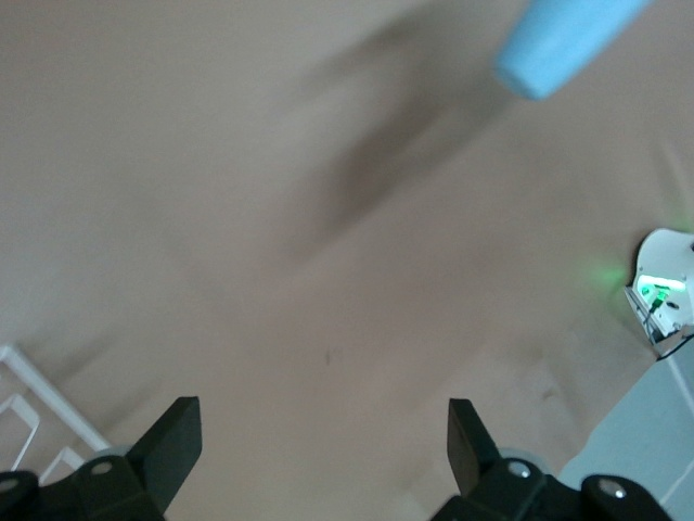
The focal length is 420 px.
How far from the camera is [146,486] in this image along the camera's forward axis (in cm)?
11.4

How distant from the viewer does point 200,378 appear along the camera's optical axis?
574 mm

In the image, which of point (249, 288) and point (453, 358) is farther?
point (453, 358)

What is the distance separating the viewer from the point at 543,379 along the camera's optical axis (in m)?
0.796

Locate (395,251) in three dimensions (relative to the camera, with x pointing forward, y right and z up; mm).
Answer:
(664, 71, 22)

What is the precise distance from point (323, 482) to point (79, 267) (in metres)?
0.465

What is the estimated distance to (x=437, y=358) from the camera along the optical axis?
70.8 cm

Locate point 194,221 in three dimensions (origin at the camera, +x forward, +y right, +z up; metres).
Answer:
(0.557, -0.207, 0.057)

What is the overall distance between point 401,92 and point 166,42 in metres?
0.335

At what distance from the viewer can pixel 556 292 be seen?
0.790 metres

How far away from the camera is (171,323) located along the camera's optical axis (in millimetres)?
556

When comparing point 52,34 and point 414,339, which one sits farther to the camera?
point 414,339

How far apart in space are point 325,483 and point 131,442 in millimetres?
291

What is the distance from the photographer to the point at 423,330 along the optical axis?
2.274ft

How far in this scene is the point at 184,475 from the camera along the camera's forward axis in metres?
0.140

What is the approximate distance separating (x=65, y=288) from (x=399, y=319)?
0.463m

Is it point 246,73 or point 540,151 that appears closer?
point 246,73
